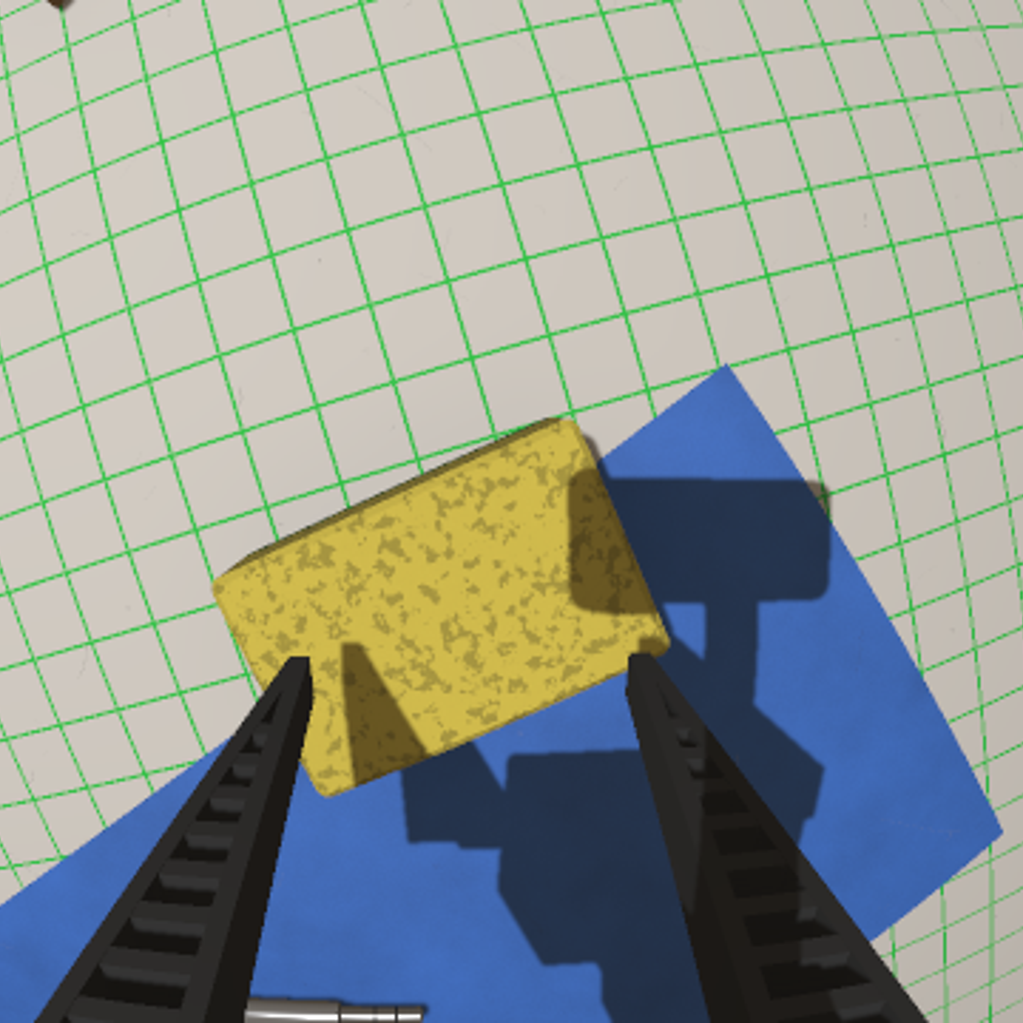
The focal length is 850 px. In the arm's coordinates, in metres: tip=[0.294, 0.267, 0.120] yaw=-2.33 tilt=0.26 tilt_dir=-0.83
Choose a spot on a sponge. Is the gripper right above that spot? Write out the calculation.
Sponge: pixel (447, 603)
Spot straight below the gripper: (466, 639)
Error right in the picture ≈ -0.004 m
Error up in the picture ≈ 0.009 m
Picture right, in the arm's axes = (cos(yaw), sin(yaw)) = (cos(-2.33), sin(-2.33)) = (-0.688, -0.725)
Picture up, in the arm's axes = (-sin(yaw), cos(yaw)) = (0.725, -0.688)
Move = error right · picture right + error up · picture up = -0.004 · (-0.688, -0.725) + 0.009 · (0.725, -0.688) = (0.009, -0.003) m
Goal = tip + move = (0.294, 0.267) + (0.009, -0.003) = (0.303, 0.264) m
Distance to move = √(0.009² + (-0.003)²) = 0.009 m
Lined up (within 0.02 m)? 0.009 < 0.02, so yes
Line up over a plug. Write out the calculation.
Plug: pixel (325, 1013)
Spot straight below the gripper: (466, 639)
Error right in the picture ≈ -0.051 m
Error up in the picture ≈ -0.148 m
Picture right, in the arm's axes = (cos(yaw), sin(yaw)) = (cos(-2.33), sin(-2.33)) = (-0.688, -0.725)
Picture up, in the arm's axes = (-sin(yaw), cos(yaw)) = (0.725, -0.688)
Move = error right · picture right + error up · picture up = -0.051 · (-0.688, -0.725) + (-0.148) · (0.725, -0.688) = (-0.072, 0.139) m
Goal = tip + move = (0.294, 0.267) + (-0.072, 0.139) = (0.222, 0.406) m
Distance to move = √((-0.072)² + 0.139²) = 0.157 m
Lined up before moving (within 0.02 m)? 0.157 ≥ 0.02, so no
